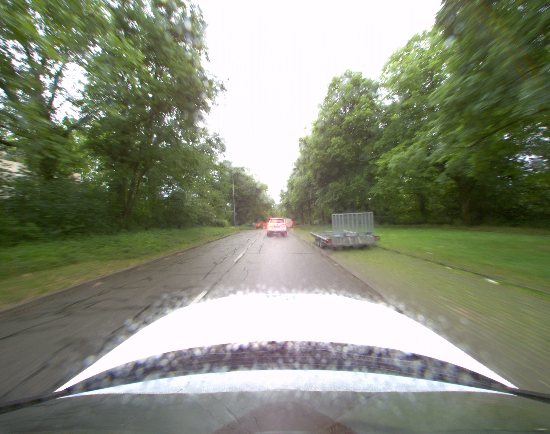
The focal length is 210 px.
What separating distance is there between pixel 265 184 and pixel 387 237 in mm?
42236

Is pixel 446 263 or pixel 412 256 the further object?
pixel 412 256

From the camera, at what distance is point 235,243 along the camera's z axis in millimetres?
13635

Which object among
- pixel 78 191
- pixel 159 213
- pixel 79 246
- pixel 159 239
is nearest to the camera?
pixel 79 246

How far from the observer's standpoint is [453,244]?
7972 mm

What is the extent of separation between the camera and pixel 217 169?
12.0 meters

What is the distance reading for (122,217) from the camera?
12973 millimetres

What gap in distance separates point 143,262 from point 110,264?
3.35 feet

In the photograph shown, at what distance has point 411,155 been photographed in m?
7.38

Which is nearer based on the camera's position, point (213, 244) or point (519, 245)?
point (519, 245)

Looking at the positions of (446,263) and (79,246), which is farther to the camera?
(79,246)

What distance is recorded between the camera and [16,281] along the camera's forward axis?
4798mm

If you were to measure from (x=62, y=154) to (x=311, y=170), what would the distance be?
18.0 meters

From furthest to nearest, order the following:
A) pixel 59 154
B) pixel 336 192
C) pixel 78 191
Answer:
pixel 336 192, pixel 78 191, pixel 59 154

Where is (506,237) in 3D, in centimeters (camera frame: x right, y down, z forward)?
(1068, 102, 966)

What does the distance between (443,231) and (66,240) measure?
20.3m

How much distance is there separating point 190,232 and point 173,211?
340cm

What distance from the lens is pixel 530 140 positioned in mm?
8178

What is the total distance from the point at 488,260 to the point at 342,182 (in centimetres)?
1506

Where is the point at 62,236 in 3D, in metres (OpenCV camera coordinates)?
(-9.85, 0.92, 9.38)

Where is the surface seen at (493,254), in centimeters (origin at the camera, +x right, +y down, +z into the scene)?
(621, 110, 594)

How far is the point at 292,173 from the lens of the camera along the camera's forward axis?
36506 millimetres

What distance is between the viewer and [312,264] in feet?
22.2
